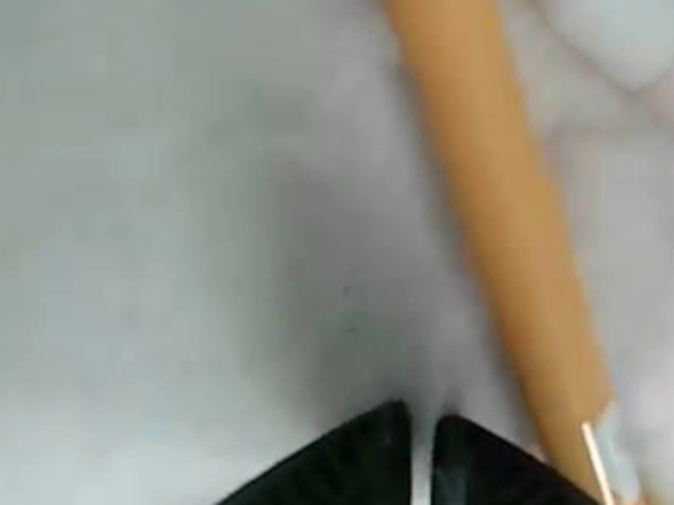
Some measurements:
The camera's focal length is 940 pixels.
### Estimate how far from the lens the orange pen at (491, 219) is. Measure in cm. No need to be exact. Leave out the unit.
12

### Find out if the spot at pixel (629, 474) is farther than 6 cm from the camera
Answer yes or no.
yes

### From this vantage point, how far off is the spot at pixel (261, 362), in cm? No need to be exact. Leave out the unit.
13

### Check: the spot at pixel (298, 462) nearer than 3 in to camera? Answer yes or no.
no

